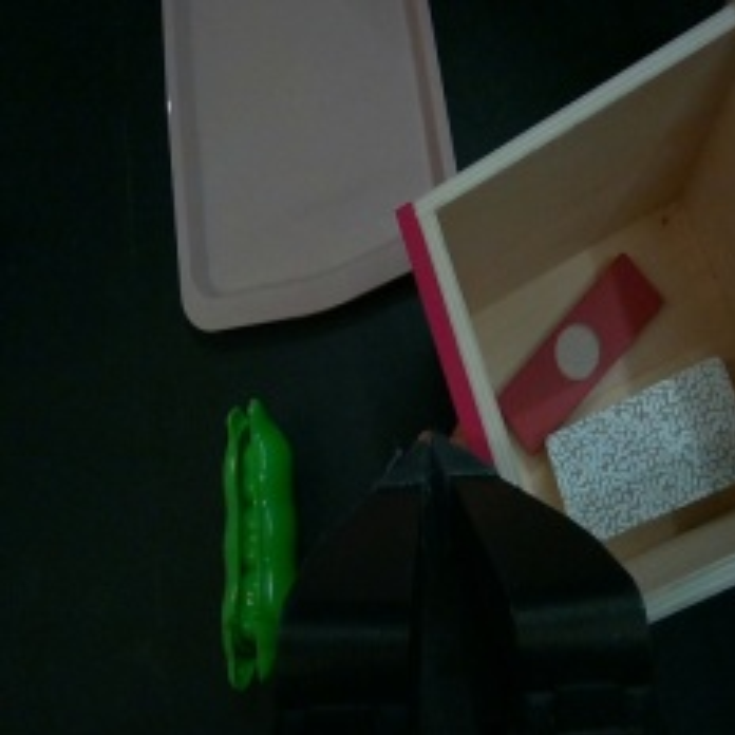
1. Tell me the width of the green pea pod in the real world. Measure in inches.
1.1
2. I need the actual distance from the green pea pod at column 258, row 470 to the box at column 695, row 163, not the on-screen one. Measure in inches.
8.0
3. Camera-to-green pea pod range? Measure in inches.
8.1
